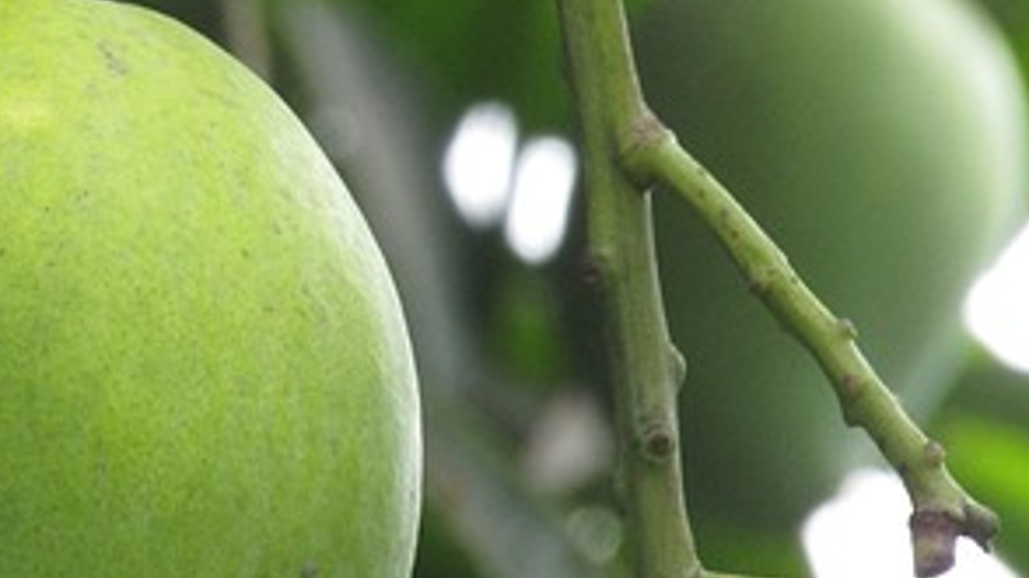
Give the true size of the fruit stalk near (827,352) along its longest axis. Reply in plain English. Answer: Somewhere around 5.2 cm.
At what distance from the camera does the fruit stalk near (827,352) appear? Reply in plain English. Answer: Around 49.8 cm.
